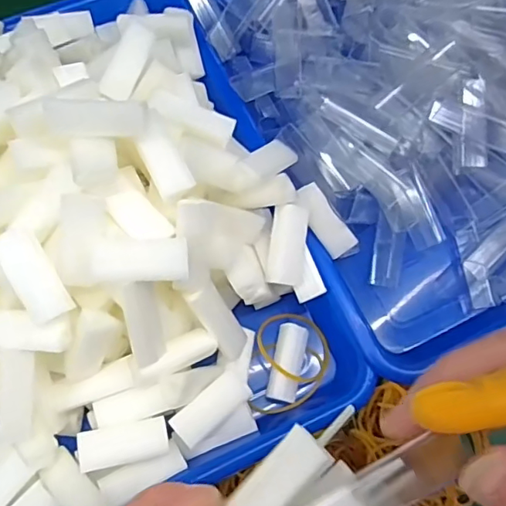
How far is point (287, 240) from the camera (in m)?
0.301
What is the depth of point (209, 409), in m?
0.286
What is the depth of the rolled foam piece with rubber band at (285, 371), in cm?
31.9
